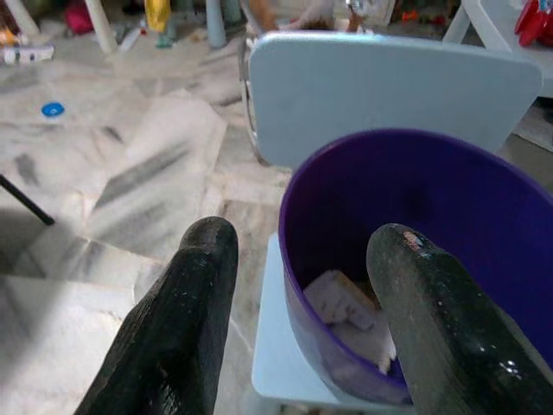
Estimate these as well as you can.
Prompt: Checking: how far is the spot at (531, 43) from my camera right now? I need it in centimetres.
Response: 74.3 centimetres

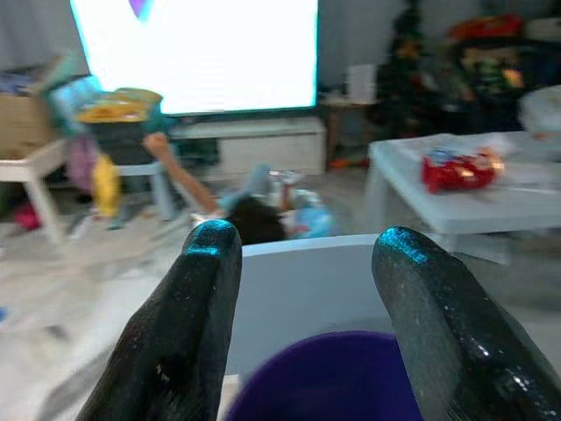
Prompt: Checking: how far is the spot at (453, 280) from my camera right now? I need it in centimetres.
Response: 6.9 centimetres

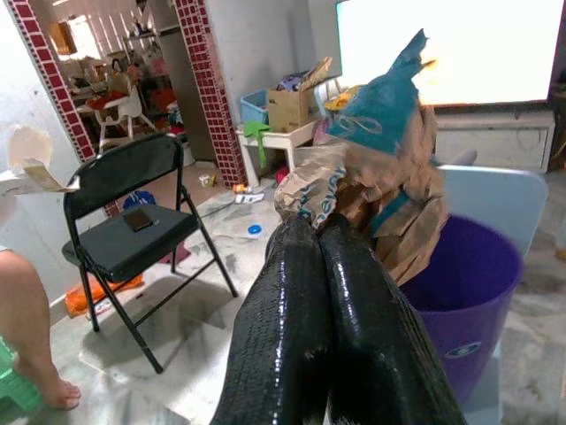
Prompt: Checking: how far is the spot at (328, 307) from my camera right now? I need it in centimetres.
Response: 6.1 centimetres

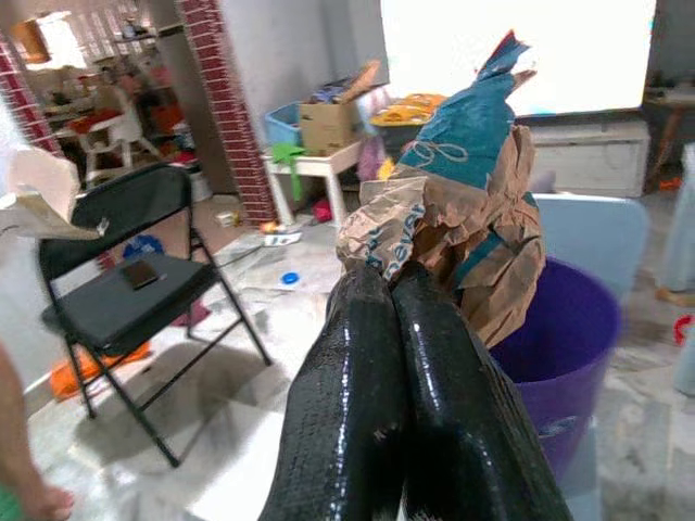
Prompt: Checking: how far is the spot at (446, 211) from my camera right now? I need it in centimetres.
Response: 11.2 centimetres

